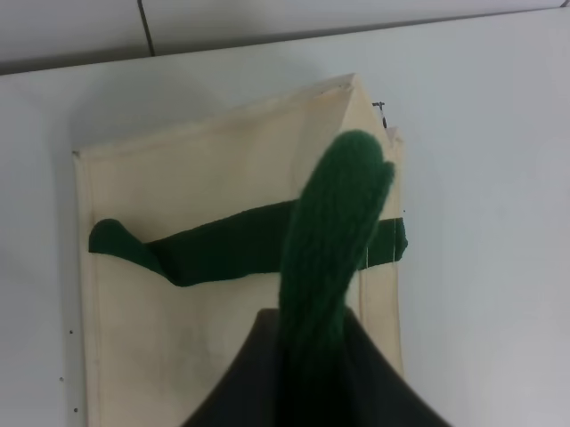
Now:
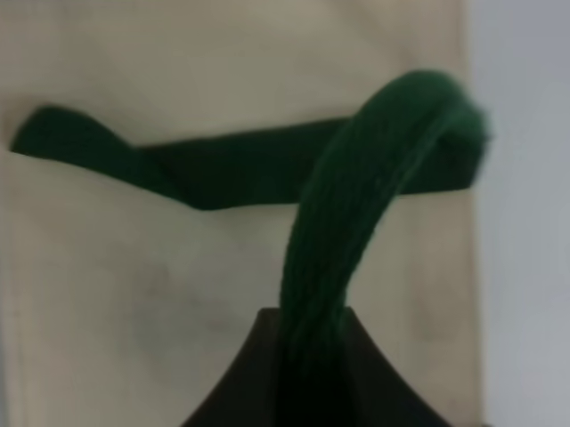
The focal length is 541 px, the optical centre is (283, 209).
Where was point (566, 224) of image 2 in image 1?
[494, 285]
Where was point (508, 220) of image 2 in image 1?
[450, 282]
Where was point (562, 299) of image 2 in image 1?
[498, 341]
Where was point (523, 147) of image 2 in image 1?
[456, 231]
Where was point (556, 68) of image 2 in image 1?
[473, 179]
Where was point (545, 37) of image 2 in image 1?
[463, 159]
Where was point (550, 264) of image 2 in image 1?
[486, 314]
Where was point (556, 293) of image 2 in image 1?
[492, 336]
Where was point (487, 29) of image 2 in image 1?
[423, 155]
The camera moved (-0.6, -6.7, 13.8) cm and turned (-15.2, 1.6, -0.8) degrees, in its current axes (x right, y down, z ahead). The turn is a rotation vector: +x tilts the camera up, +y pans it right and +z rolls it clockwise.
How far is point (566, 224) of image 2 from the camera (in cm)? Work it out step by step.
Same point in image 1: (494, 285)
Lens distortion: small
Without the rotation = (494, 285) rotated by (15.2, -1.6, 0.8) degrees = (476, 143)
Shift in x = 476 - 566 = -90 px
Pixels from centre = 476 - 283 = 193 px
Depth = (focal length × move right - pixels from centre × move ahead) / shift = (541 × (-0.6) - 193 × 13.8) / (-90) = (-324.6 - 2663.4) / (-90) = -2988 / (-90) = 33.2 cm
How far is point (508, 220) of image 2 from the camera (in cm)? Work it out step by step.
Same point in image 1: (450, 282)
Lens distortion: small
Without the rotation = (450, 282) rotated by (15.2, -1.6, 0.8) degrees = (433, 140)
Shift in y = 140 - 220 = -80 px
Pixels from centre = 140 - 209 = -69 px
Depth = (focal length × move down - pixels from centre × move ahead) / shift = (541 × (-6.7) - (-69) × 13.8) / (-80) = (-3624.7 - (-952.2)) / (-80) = -2672.5 / (-80) = 33.4 cm
